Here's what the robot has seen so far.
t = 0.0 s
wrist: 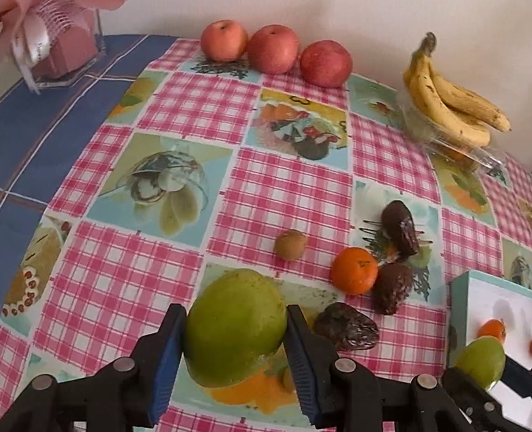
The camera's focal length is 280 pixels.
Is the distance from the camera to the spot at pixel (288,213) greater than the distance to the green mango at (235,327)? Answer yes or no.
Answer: Yes.
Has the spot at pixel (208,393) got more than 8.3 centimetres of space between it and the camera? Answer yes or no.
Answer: Yes.
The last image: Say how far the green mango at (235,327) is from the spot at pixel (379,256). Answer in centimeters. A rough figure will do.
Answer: 20 centimetres.
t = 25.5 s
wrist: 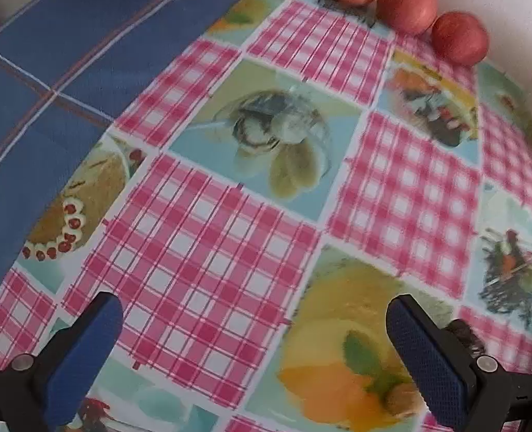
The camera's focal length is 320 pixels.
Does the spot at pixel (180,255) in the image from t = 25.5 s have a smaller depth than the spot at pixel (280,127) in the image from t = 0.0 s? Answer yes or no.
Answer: Yes.
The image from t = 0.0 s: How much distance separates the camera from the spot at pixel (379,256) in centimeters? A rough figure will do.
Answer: 25 centimetres.
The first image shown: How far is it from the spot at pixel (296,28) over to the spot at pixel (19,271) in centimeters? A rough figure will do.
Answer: 50 centimetres.
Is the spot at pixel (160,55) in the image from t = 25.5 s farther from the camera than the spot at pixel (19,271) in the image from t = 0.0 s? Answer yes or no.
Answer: Yes.
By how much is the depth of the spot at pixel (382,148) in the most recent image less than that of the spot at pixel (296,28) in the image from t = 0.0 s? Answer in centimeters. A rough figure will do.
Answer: 15 centimetres.
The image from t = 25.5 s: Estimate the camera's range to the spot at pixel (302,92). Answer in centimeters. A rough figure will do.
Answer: 25 centimetres.
